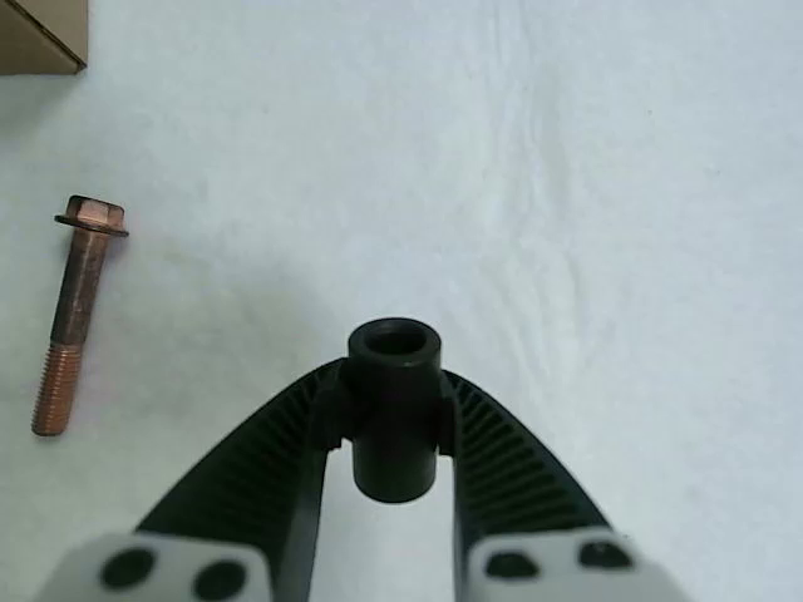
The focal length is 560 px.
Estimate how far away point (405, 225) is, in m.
0.183
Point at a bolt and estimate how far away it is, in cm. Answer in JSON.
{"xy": [78, 314], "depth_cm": 17.6}
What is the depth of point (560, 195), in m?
0.183
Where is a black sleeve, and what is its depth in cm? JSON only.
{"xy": [394, 408], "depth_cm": 12.2}
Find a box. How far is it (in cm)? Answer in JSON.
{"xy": [38, 30], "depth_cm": 16.3}
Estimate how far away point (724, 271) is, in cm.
18.1
